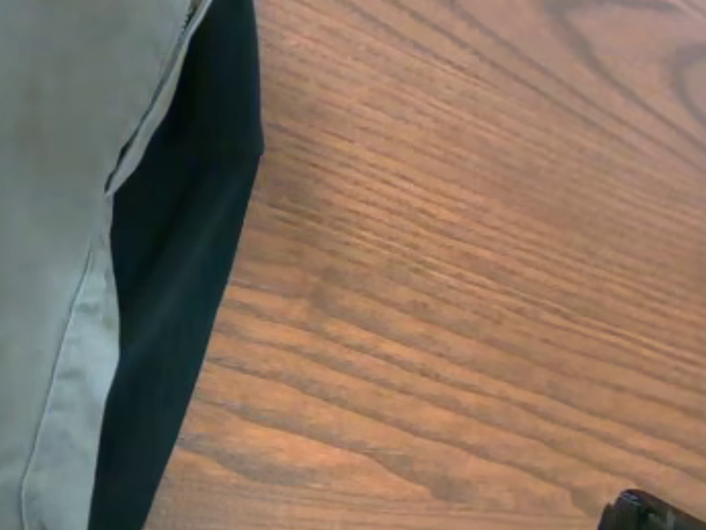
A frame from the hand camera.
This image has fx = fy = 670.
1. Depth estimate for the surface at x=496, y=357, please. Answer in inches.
12.0 inches.
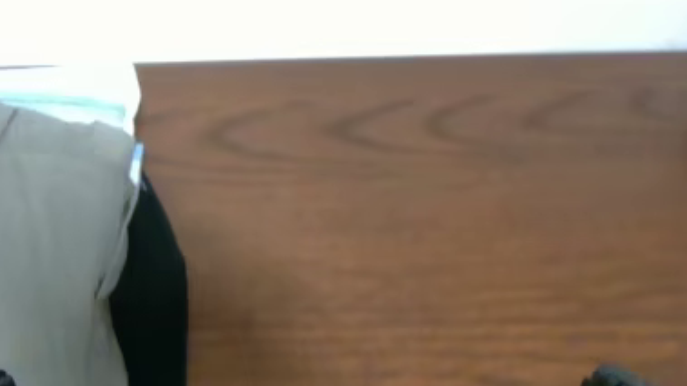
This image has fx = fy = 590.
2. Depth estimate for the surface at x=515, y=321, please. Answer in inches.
17.1 inches.
